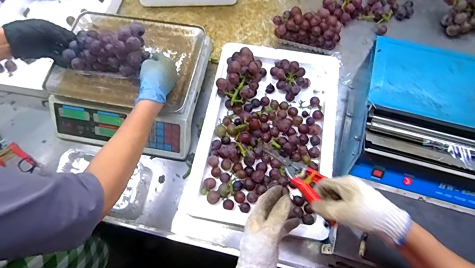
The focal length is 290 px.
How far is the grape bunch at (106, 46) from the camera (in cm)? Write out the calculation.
Edge pixels: (62, 57), (144, 44)
True size ≈ 18.2 cm
Size in pixels = √((144 − 62)² + (57 − 44)²) = 83 px
Depth = focal length × true size / size in pixels = 290 × 18.2 / 83 = 63.6 cm
